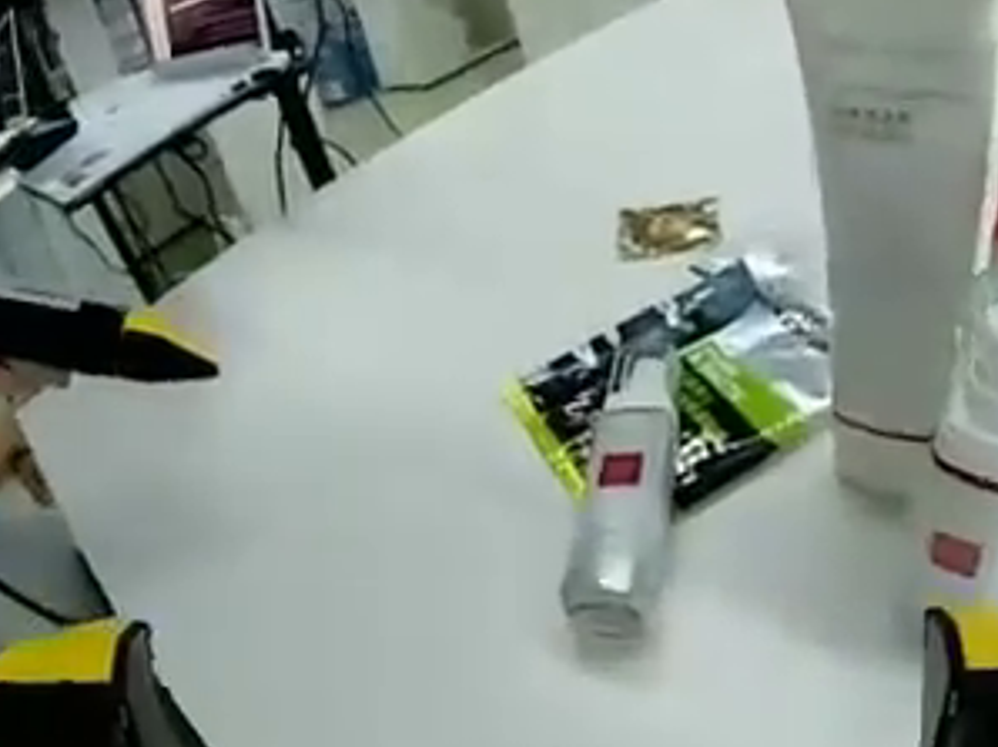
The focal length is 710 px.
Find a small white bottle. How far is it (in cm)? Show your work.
Pixel: (624, 520)
Edge pixels: (588, 482), (670, 499)
Size in pixels = √((670 − 588)² + (499 − 482)²) = 84 px
True size ≈ 2.9 cm
Depth = focal length × true size ÷ size in pixels = 710 × 2.9 ÷ 84 = 24.5 cm
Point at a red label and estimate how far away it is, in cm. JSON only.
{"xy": [952, 554], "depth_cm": 15.8}
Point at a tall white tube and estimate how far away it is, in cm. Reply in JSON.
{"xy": [892, 25], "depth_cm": 15.5}
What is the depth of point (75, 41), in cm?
422.6
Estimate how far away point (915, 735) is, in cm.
16.3
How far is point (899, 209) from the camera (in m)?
0.18
